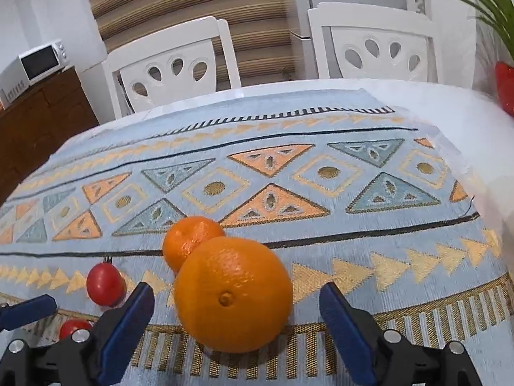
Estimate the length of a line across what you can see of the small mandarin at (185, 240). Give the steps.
Physical size ≈ 3.9 cm
Endpoints: (164, 257), (212, 219)
Size in pixels = √((212 - 164)² + (257 - 219)²) = 61 px
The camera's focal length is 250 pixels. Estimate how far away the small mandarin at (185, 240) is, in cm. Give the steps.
Depth = focal length × physical size / size in pixels = 250 × 3.9 / 61 = 16.0 cm
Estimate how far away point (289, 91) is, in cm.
38.0
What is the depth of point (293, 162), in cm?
21.5
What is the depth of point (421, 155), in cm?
18.8
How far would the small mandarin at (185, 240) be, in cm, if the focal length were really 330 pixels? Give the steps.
Depth = focal length × physical size / size in pixels = 330 × 3.9 / 61 = 21.1 cm
